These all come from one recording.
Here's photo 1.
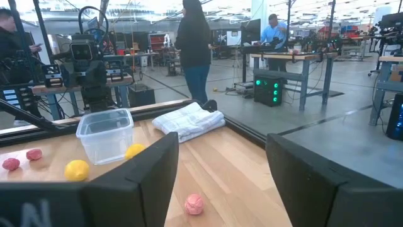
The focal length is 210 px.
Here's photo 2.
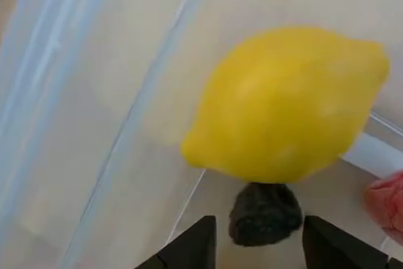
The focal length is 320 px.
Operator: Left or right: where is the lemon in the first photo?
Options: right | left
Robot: left
